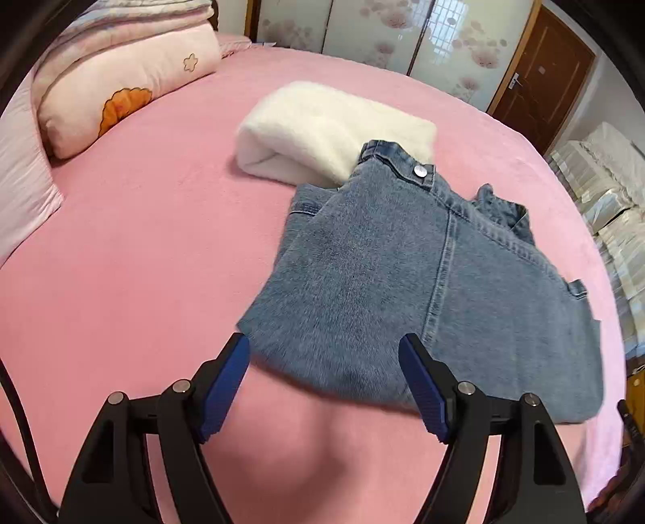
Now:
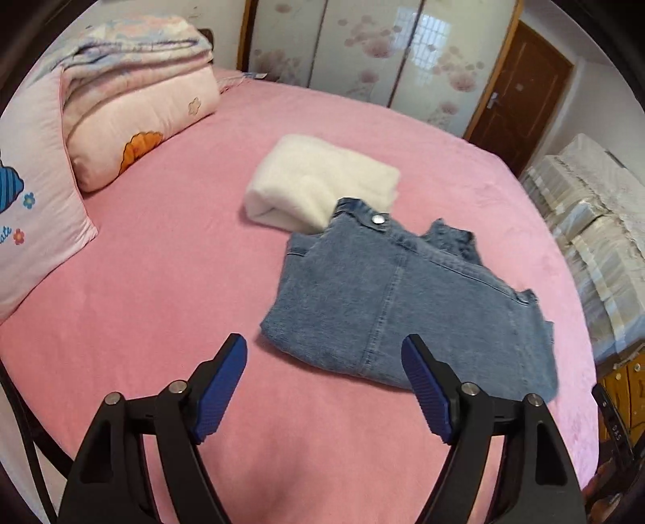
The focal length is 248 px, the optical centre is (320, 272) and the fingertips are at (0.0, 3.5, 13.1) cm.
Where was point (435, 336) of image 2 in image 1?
[499, 339]
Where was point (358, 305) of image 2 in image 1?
[397, 293]
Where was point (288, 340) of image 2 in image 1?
[284, 352]
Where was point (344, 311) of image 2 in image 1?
[378, 301]
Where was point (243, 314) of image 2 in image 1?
[218, 306]
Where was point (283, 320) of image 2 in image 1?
[276, 318]
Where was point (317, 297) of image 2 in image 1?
[334, 277]
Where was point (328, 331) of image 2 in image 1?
[352, 335]
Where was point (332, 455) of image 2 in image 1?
out of view
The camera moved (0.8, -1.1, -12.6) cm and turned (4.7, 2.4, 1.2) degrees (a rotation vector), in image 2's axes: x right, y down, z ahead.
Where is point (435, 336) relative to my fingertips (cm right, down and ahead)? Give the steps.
Match in image 1: (499, 339)
Lens distortion: too large to triangulate
Depth by eye ≈ 32.7 cm
Right of the camera ≈ 16.8 cm
Down from the camera ≈ 9.3 cm
From the fingertips = (right, down, depth) - fingertips = (16.8, 9.3, 32.7) - (0.0, 3.5, 13.1) = (16.8, 5.8, 19.6) cm
Between the fingers? no
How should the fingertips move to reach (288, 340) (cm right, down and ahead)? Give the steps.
Match in image 1: (284, 352)
Lens distortion: small
With the camera's turn undone = (284, 352) rotated by (-4.7, -2.4, -1.2) degrees = (274, 377)
Shift in y = 377 - 340 = 37 px
Pixels from centre = 377 - 272 = 105 px
Depth = (focal length · move down - pixels from centre · move ahead) / shift = (248 · (-1.1) - 105 · (-12.6)) / 37 = (-272.8 - (-1323)) / 37 = 1050.2 / 37 = 28.4 cm
Right of the camera ≈ -3.8 cm
Down from the camera ≈ 8.0 cm
From the fingertips = (right, down, depth) - fingertips = (-3.8, 8.0, 28.4) - (0.0, 3.5, 13.1) = (-3.8, 4.5, 15.3) cm
Between the fingers? no
